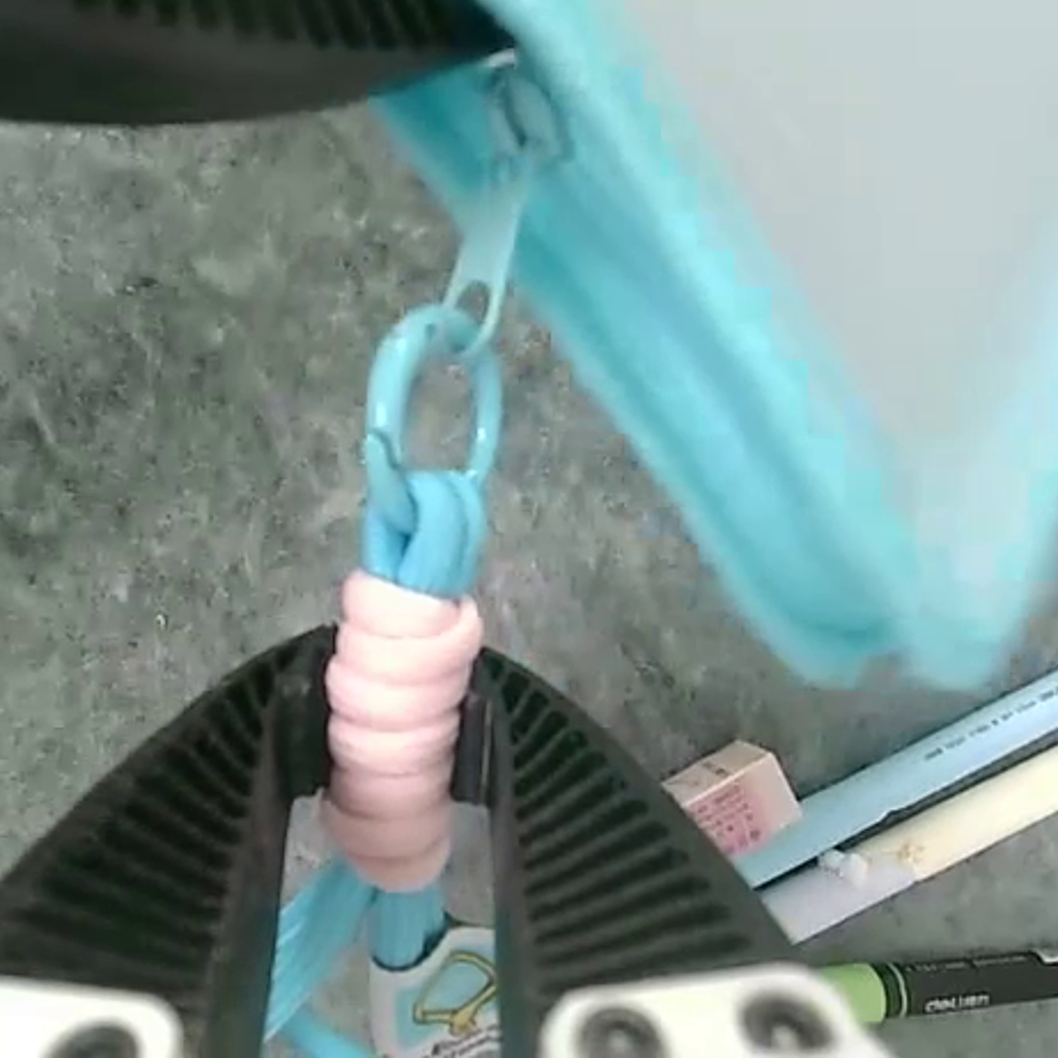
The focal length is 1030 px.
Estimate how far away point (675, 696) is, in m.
0.222
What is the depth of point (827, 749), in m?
0.228
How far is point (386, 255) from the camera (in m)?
0.210
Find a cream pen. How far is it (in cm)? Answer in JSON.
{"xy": [1004, 790], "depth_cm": 23.1}
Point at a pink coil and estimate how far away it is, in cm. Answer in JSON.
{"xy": [393, 726], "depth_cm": 11.9}
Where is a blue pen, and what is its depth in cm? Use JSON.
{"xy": [960, 751], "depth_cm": 23.2}
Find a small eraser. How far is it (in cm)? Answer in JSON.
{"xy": [728, 795], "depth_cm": 20.9}
